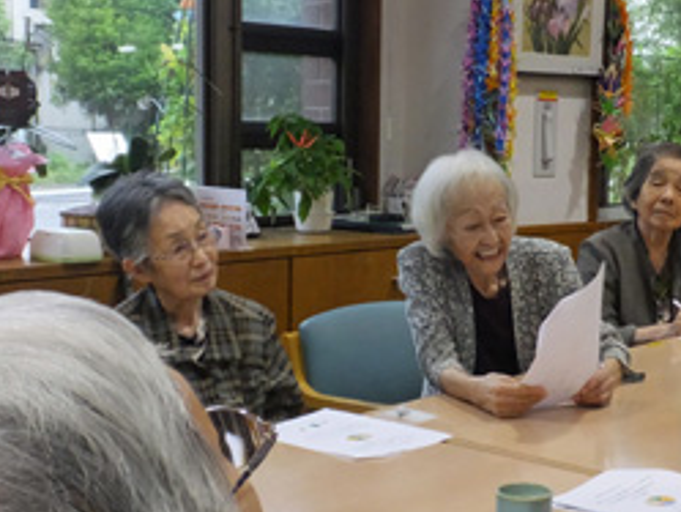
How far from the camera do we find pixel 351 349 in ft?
10.0

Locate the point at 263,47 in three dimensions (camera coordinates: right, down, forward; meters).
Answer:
(-0.27, -0.75, 4.43)

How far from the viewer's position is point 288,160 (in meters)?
4.11

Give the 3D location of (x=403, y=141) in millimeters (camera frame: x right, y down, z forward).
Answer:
(249, -450, 4734)

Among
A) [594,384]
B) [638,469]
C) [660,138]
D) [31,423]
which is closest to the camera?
[31,423]

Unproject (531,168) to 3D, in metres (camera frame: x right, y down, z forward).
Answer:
(0.76, -0.35, 4.76)

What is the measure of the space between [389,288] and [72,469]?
3.45m

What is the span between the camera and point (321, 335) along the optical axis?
3.01 meters

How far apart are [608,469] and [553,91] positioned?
296cm

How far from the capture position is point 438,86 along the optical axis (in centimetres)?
462

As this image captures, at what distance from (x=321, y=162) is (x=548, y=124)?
3.74ft

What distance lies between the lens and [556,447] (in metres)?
2.23

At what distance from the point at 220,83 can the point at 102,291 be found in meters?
1.16

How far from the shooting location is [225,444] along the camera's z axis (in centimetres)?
91

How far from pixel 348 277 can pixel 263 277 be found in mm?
362

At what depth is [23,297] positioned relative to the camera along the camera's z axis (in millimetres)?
782

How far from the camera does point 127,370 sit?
0.73m

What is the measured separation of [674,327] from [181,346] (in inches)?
57.0

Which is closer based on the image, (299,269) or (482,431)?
(482,431)

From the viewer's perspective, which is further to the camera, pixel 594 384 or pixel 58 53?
pixel 58 53

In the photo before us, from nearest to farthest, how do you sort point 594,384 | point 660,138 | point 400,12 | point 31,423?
point 31,423 → point 594,384 → point 400,12 → point 660,138

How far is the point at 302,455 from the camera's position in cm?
216

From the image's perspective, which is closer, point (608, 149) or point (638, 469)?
point (638, 469)
